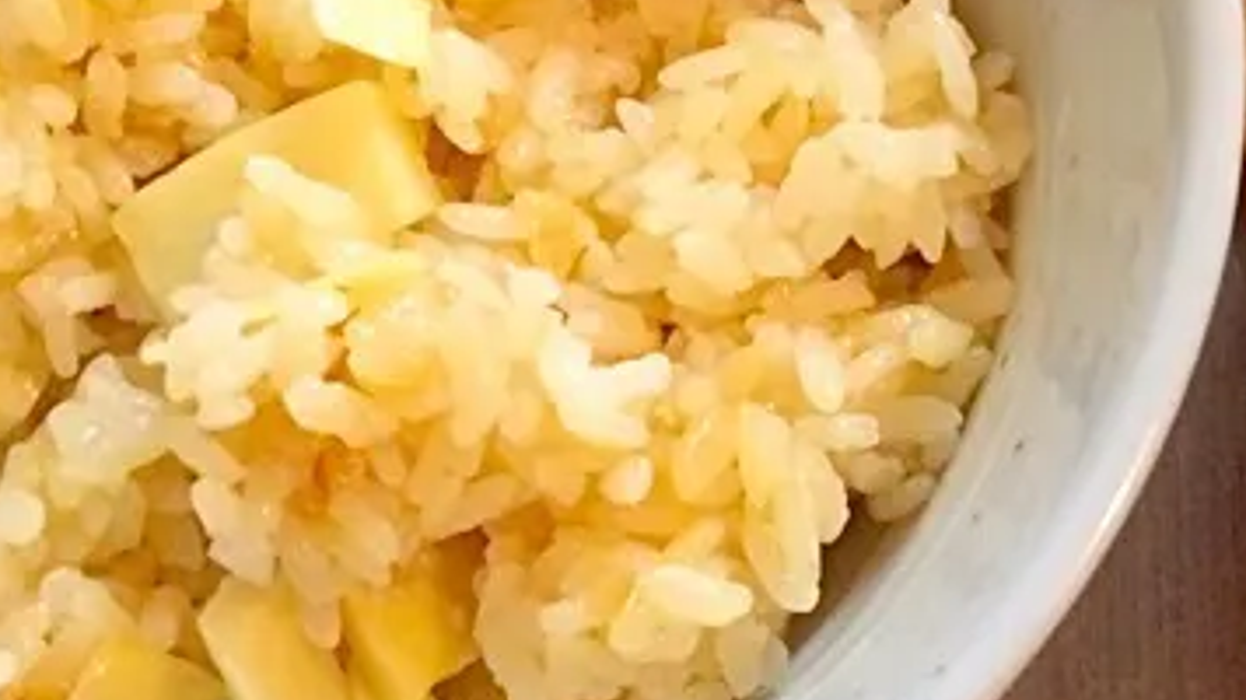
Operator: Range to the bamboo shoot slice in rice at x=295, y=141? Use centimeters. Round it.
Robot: 26
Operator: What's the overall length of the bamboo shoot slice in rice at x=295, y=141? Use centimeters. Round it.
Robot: 2
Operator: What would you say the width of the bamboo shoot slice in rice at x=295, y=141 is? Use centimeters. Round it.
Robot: 1
